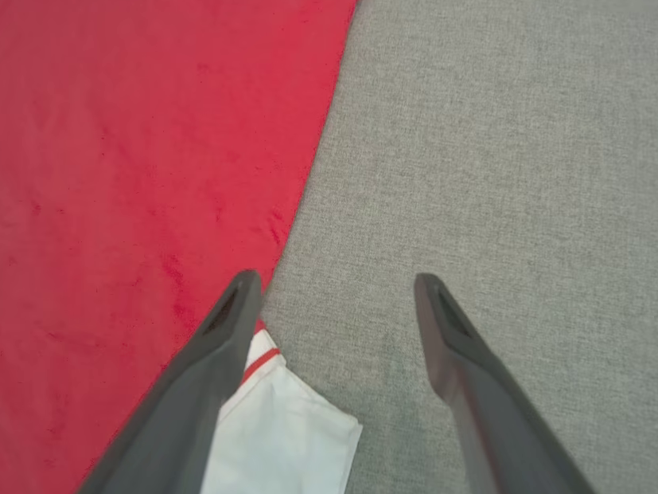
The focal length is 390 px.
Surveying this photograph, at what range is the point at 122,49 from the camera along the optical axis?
0.848 ft

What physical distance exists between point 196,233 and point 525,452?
0.600 feet

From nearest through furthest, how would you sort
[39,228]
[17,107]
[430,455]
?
[430,455]
[39,228]
[17,107]

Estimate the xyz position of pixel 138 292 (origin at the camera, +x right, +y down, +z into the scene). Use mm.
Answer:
(-100, 24, 202)

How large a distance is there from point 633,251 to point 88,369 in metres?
0.285

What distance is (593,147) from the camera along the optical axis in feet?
0.711

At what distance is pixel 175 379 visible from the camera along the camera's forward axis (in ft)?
0.236

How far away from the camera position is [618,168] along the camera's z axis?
0.212 m

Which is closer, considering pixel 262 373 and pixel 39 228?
pixel 262 373

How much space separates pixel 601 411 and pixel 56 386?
0.266m

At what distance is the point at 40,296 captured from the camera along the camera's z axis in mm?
206

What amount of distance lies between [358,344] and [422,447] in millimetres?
54

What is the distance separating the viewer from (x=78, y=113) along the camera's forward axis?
0.241 m

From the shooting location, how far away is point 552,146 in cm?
21.7

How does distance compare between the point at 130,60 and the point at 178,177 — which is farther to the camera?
the point at 130,60

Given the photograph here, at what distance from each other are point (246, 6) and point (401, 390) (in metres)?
0.267

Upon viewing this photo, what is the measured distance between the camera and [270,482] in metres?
0.170

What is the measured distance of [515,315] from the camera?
191mm

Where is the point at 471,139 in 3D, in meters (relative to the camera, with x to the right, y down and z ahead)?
(0.080, -0.061, 0.221)

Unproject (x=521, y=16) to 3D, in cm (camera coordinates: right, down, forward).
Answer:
(12.6, -15.1, 25.3)

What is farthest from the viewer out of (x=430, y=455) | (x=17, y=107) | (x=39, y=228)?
(x=17, y=107)

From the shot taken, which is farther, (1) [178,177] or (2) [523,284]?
(1) [178,177]

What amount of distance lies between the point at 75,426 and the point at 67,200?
0.407ft
